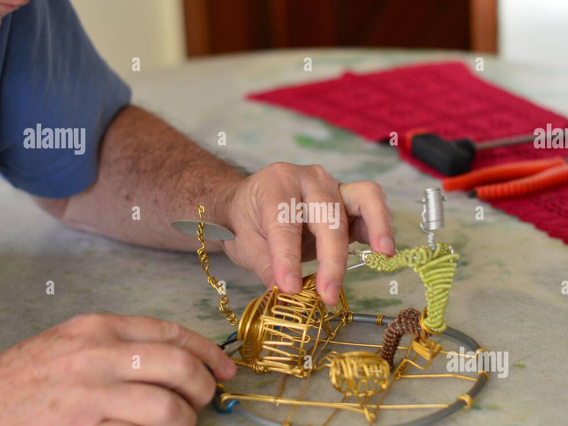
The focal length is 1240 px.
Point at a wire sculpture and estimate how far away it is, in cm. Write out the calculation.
Location: (343, 362)
Edges: (218, 386), (472, 339)
Apparent span = √((472 − 218)² + (386 − 339)²) = 258 px
Actual span ≈ 16.0 cm
Distance from the camera = focal length × actual span / apparent span = 1240 × 16.0 / 258 = 76.9 cm
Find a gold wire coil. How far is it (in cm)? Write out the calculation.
Location: (212, 279)
Edges: (197, 207), (232, 325)
Apparent span = √((232 − 197)² + (325 − 207)²) = 123 px
Actual span ≈ 8.4 cm
Distance from the camera = focal length × actual span / apparent span = 1240 × 8.4 / 123 = 84.7 cm
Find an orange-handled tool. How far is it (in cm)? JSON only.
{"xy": [536, 174], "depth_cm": 102.5}
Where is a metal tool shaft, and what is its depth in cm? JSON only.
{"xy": [534, 137], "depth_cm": 111.8}
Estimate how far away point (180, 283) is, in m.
0.91
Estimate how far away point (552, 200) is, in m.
1.00
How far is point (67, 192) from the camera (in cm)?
101.3
